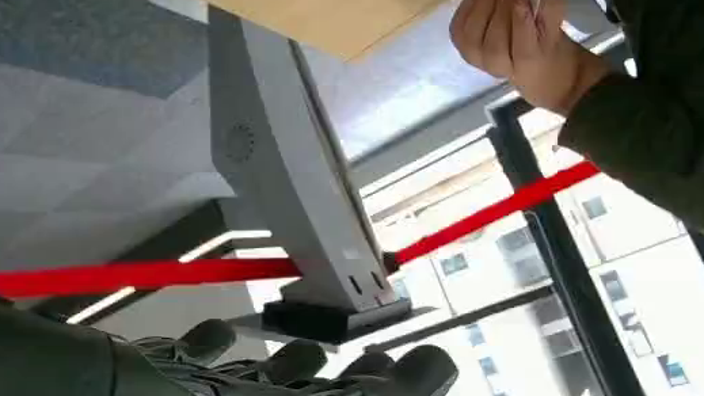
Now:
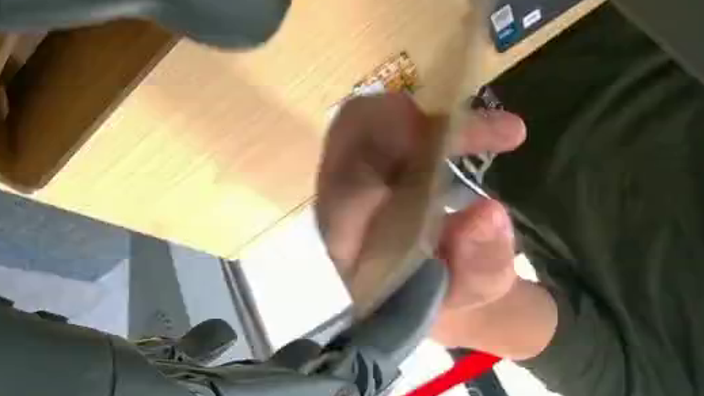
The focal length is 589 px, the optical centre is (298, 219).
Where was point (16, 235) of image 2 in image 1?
[91, 48]
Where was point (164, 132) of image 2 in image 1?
out of view
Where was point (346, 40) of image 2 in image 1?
out of view
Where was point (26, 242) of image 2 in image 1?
[100, 55]
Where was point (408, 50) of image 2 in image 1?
out of view
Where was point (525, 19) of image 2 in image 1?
out of view
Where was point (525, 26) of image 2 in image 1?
out of view
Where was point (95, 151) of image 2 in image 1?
out of view
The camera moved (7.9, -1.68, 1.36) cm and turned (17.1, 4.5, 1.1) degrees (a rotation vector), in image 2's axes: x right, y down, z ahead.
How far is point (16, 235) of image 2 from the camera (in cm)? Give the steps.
In image 1: (91, 48)
Lens distortion: small
Without the rotation = (91, 48) rotated by (-17.1, -4.5, -1.1) degrees = (45, 230)
Disparity in x = 45 − 16 = 29 px
Pixels from centre = 45 − 298 = -253 px
Depth = (focal length × move right − pixels from centre × move ahead) / disparity = (589 × 7.9 − (-253) × 1.36) / 29 = (4653.1 − (-344.08)) / 29 = 4997.18 / 29 = 172.3 cm
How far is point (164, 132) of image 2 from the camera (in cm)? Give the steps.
In image 1: out of view, so can't triangulate
Estimated depth ≈ 45.3 cm
